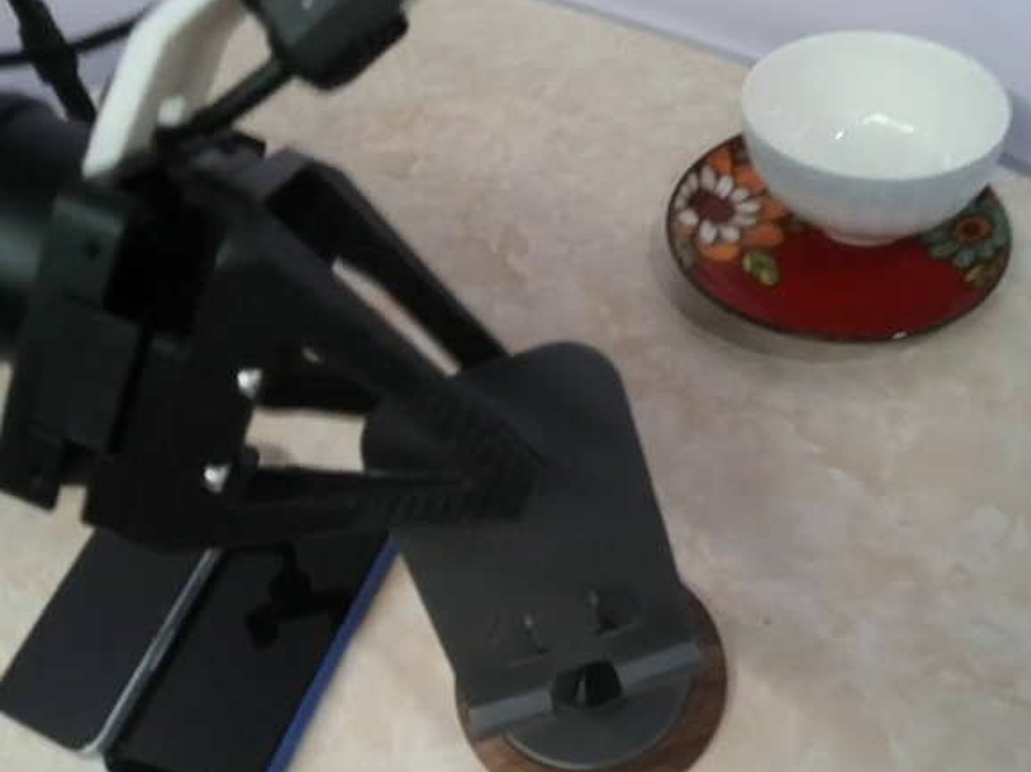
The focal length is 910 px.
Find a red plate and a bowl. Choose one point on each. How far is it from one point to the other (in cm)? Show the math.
Red plate: at (742, 250), depth ≈ 41.8 cm
Bowl: at (874, 129), depth ≈ 41.2 cm
Offset across the image ≈ 8.9 cm
Depth offset = 41.8 - 41.2 = 0.6 cm
Distance = sqrt(offset across the image^2 + depth offset^2) = sqrt(8.9^2 + 0.6^2) = 8.9 cm
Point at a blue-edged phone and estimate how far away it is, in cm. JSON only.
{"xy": [207, 737], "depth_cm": 30.6}
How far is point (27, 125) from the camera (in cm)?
16.8
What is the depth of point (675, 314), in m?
0.409
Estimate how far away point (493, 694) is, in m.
0.249
